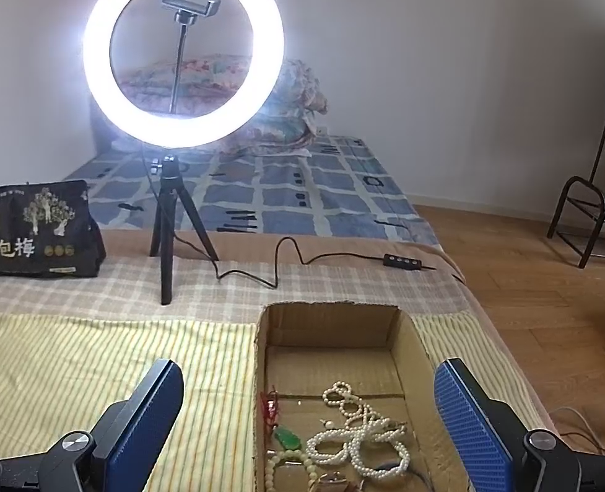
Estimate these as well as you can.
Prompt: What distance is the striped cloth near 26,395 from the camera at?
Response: The depth is 12.8 in.

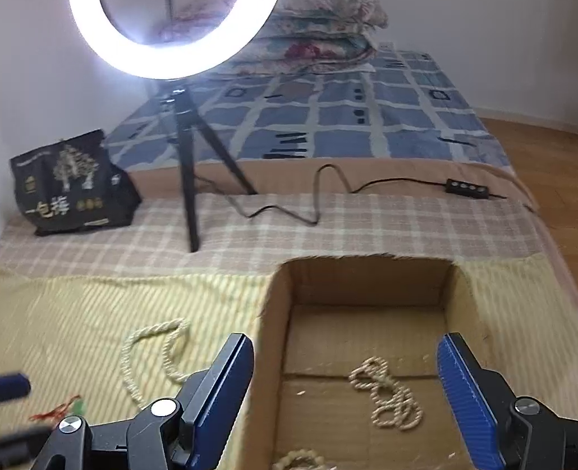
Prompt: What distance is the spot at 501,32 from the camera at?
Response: The depth is 45.3 in.

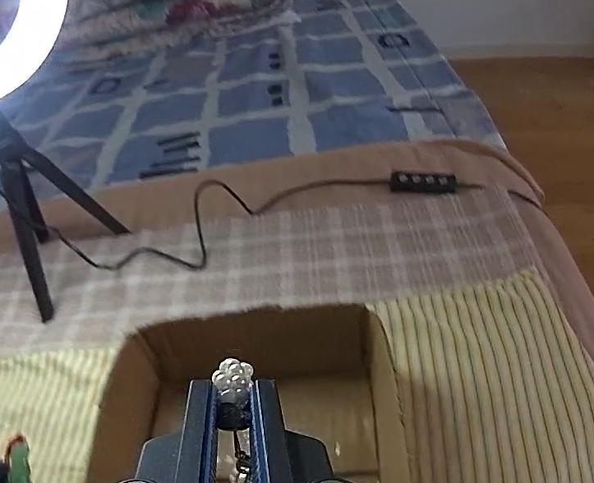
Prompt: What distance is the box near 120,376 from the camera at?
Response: The depth is 12.0 in.

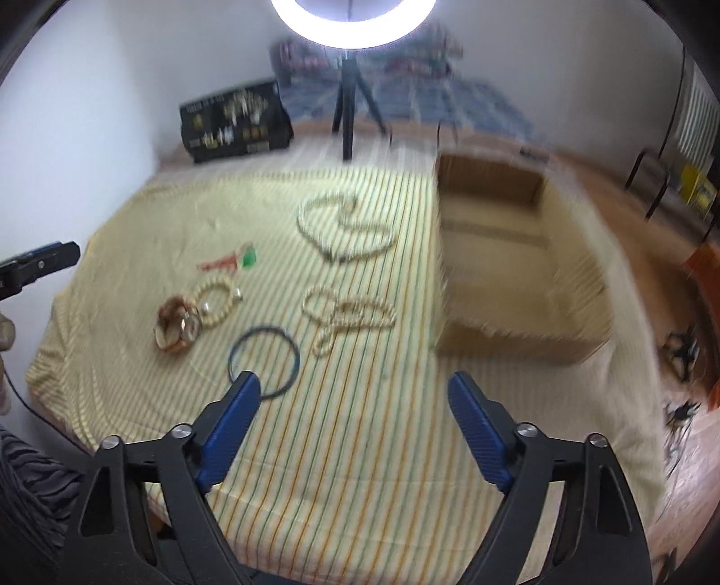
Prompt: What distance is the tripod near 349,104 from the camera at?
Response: The depth is 15.2 in.

